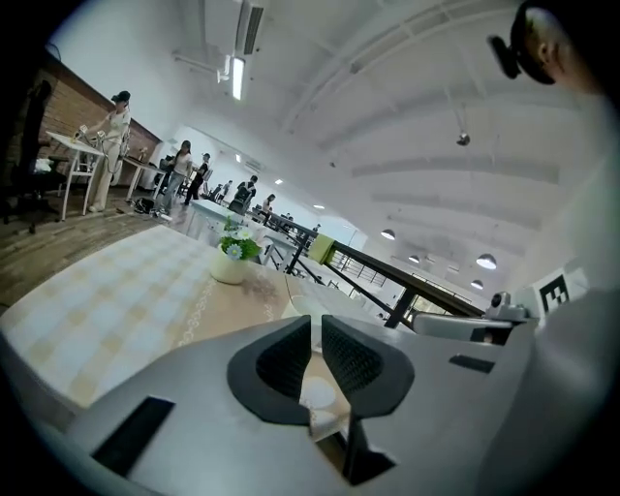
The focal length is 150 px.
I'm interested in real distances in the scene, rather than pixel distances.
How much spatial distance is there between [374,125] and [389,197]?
8.972ft

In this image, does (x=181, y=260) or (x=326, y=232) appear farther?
(x=326, y=232)

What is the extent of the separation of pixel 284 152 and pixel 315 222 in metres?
2.650

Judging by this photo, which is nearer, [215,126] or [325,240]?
[325,240]

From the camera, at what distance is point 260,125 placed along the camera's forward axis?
3.075m

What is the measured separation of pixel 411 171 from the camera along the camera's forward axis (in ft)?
9.652

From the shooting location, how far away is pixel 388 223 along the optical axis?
561.7cm

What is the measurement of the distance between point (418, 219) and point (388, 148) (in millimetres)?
3047

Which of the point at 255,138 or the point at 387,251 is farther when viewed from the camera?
the point at 387,251

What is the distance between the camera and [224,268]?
14.42 inches

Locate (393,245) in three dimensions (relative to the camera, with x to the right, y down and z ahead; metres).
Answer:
(3.263, -0.089, 5.479)

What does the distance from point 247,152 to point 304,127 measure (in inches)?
64.27

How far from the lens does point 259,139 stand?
322.4cm

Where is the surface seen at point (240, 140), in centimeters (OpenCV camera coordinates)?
(-187.7, -277.8, 306.6)

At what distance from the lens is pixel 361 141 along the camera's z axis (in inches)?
115.96

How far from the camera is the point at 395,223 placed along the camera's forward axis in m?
5.493

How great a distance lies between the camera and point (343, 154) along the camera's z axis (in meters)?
3.750
